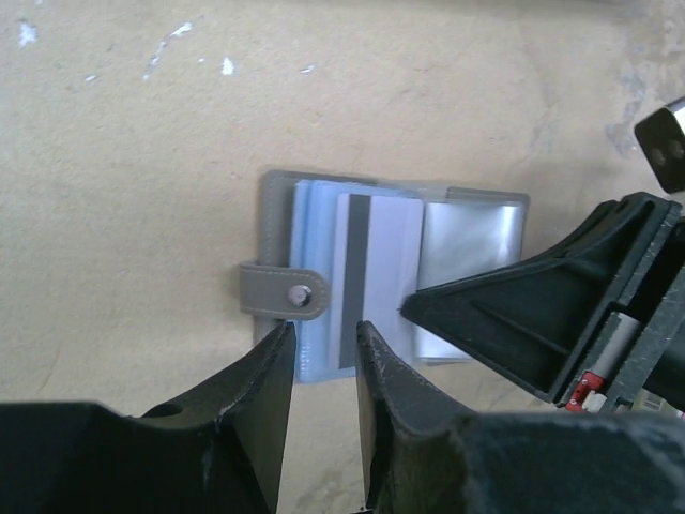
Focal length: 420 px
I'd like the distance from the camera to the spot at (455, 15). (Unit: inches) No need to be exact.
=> 9 inches.
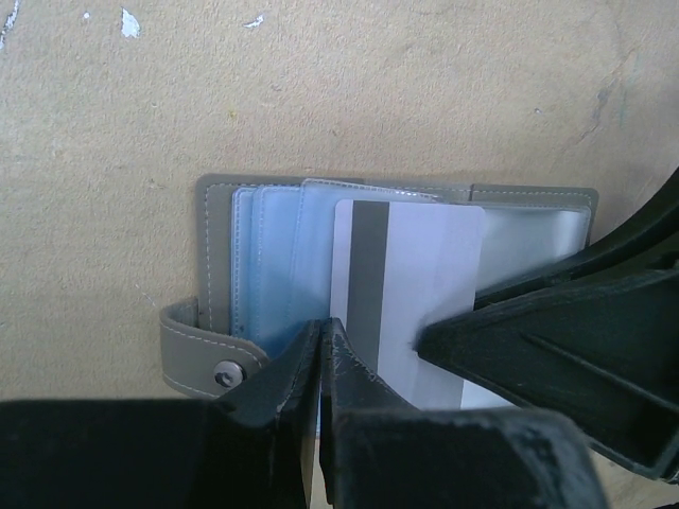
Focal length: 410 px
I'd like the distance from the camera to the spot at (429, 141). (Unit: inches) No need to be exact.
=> 6 inches.
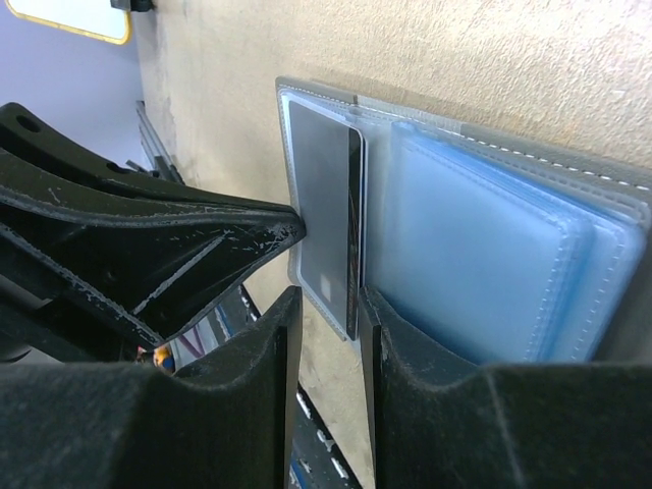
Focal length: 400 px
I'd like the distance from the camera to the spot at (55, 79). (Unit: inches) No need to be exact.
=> 24 inches.
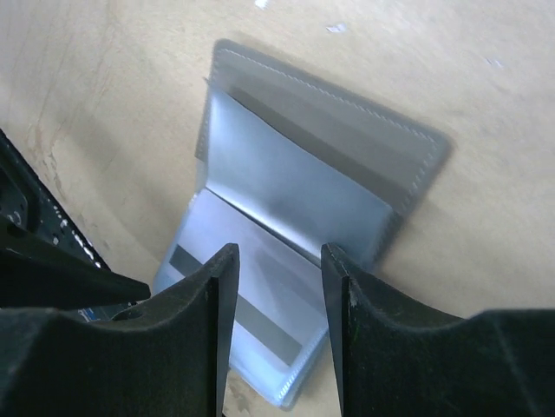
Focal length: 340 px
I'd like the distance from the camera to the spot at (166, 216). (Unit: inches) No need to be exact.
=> 8 inches.
